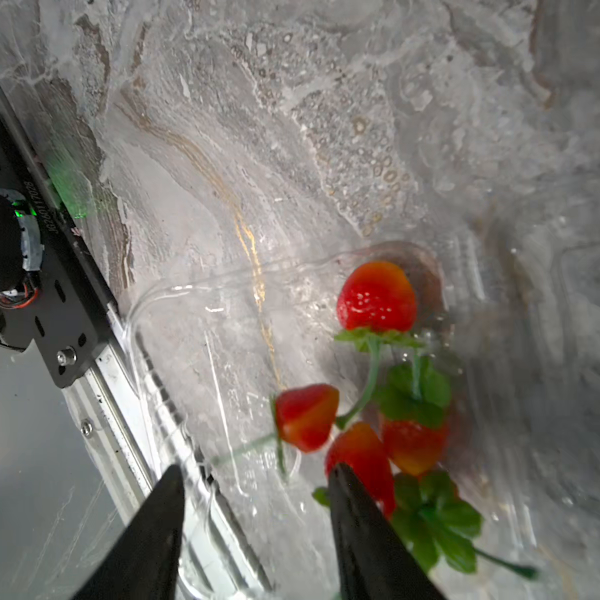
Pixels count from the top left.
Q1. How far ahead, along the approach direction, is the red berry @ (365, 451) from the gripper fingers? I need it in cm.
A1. Roughly 1.5 centimetres ahead of the tips.

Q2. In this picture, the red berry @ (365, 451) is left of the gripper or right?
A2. It's right for the red berry @ (365, 451).

